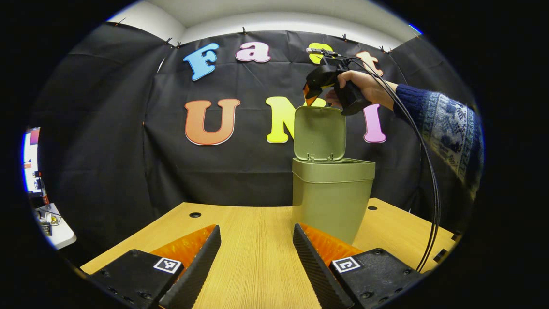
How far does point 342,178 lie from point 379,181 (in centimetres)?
70.1

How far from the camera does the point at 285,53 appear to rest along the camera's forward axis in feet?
2.701

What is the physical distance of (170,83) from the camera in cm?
67.3

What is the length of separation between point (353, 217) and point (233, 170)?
58.6cm

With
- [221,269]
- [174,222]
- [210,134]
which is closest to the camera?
[221,269]

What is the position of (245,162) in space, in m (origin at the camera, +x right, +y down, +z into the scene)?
(-0.141, 0.045, 0.745)

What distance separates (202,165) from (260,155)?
298mm

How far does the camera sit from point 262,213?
57.3cm

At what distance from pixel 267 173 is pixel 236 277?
575mm

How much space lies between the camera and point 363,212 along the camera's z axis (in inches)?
12.09

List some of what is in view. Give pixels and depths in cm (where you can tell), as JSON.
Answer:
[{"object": "wooden table", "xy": [242, 239], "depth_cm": 37.0}, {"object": "white side table", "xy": [55, 229]}, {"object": "black cable", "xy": [437, 191]}, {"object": "olive green bin", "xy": [333, 200], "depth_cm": 29.8}]

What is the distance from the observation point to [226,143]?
28.99 inches

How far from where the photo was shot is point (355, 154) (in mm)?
826

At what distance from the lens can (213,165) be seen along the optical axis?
2.346 ft

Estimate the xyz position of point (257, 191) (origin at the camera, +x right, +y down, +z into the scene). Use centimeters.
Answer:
(-8.2, 20.7, 74.3)

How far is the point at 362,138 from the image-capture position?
819mm

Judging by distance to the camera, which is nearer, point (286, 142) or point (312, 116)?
point (312, 116)

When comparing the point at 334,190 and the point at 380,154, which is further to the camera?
the point at 380,154
